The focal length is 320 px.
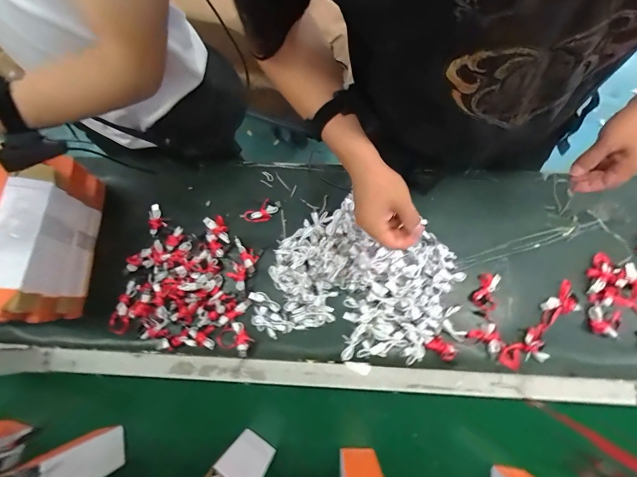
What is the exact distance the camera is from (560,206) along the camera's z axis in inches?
26.46

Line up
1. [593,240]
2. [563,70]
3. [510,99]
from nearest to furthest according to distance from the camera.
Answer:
[563,70] < [510,99] < [593,240]

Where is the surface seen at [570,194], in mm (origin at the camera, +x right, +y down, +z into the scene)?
(527, -91, 675)

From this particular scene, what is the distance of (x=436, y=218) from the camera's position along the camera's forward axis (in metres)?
0.68

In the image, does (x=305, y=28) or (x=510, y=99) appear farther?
(x=305, y=28)

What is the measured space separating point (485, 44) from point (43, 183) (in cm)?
63.4

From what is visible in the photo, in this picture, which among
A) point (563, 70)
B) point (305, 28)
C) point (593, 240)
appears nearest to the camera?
point (563, 70)

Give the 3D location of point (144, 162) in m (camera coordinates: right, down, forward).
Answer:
(-0.361, -0.158, 0.669)

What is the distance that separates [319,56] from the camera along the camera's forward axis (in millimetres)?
442

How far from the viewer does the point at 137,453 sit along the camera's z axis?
0.62 m

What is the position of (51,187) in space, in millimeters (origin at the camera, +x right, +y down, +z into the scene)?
(-431, -82, 521)

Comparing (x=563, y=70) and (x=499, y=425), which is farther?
(x=499, y=425)

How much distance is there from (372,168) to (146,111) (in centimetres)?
41.8

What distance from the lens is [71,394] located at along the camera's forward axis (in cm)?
60.1

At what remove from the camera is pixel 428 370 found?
0.59 metres

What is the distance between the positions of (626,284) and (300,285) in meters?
0.62

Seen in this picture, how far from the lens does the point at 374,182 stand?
436mm

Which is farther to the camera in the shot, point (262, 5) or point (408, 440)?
point (408, 440)

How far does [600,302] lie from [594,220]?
0.542ft

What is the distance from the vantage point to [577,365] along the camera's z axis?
0.60 meters

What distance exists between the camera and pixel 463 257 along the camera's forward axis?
2.143ft

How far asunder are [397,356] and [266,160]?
118.3 centimetres

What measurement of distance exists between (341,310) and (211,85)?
48.5 cm
